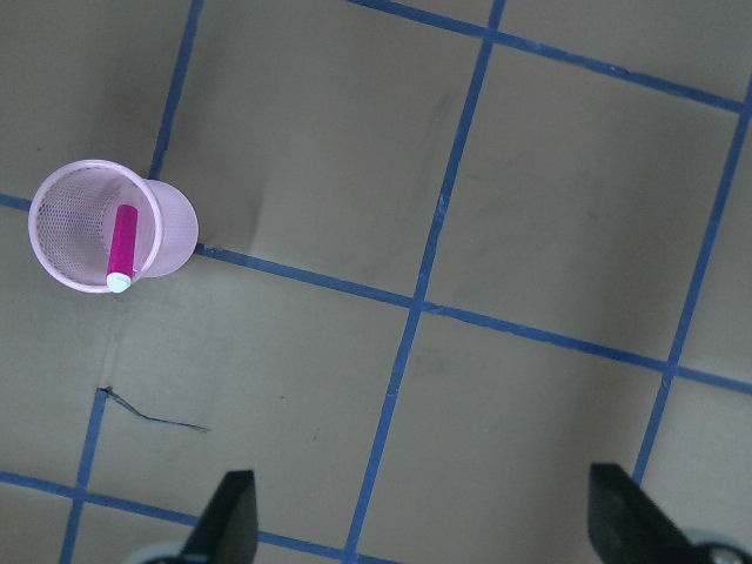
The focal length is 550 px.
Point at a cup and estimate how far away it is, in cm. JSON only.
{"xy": [94, 223], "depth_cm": 44.9}
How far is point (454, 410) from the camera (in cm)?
49.2
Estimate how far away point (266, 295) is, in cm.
47.8
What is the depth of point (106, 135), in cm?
46.2
